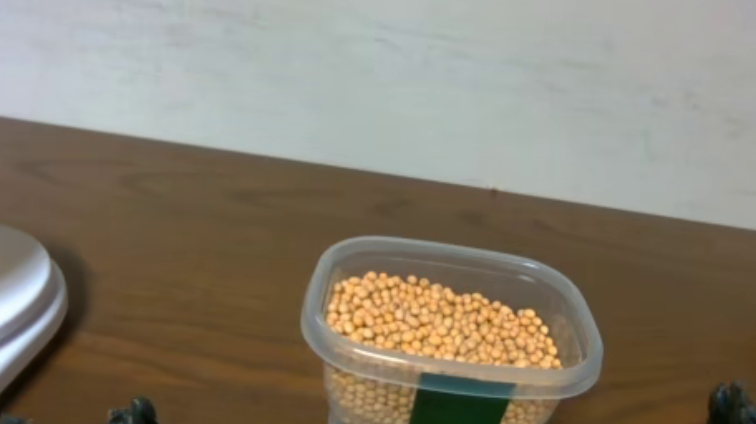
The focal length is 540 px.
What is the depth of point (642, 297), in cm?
46.5
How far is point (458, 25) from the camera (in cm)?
52.7
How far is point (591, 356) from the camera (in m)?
0.277
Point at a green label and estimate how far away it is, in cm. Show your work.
Pixel: (455, 419)
Endpoints: (414, 401), (500, 423)
Span in the image = √((500 − 414)² + (423 − 401)²) = 89 px
Real span ≈ 4.6 cm
Distance from the camera = focal length × real span ÷ span in the image = 540 × 4.6 ÷ 89 = 27.9 cm
